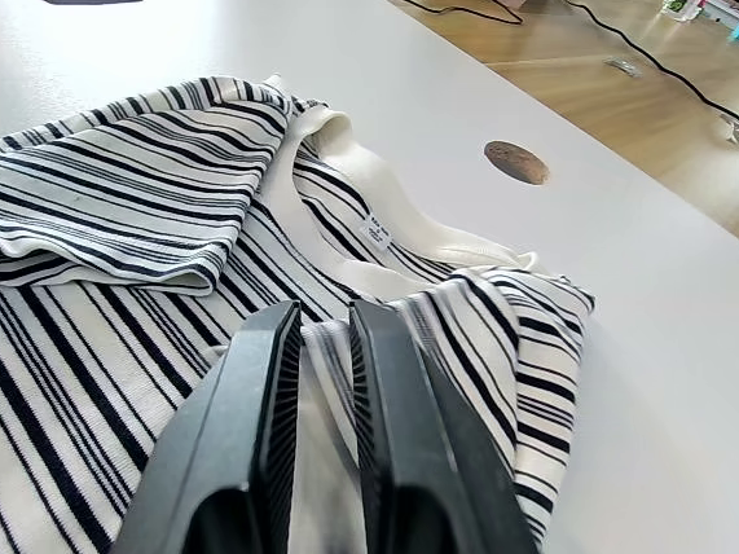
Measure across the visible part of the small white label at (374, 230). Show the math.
Physical size ≈ 1.6 cm
Opposite edges: (364, 220), (388, 244)
Size in the image = sqrt((388 - 364)^2 + (244 - 220)^2) = 34 px
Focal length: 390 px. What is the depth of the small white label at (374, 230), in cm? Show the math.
Distance = focal length * physical size / size in the image = 390 * 1.6 / 34 = 18.4 cm
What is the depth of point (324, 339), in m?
0.126
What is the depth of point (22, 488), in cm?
9.9
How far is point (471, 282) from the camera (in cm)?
15.1
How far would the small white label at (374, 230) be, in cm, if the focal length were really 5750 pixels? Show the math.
Distance = focal length * physical size / size in the image = 5750 * 1.6 / 34 = 270.6 cm
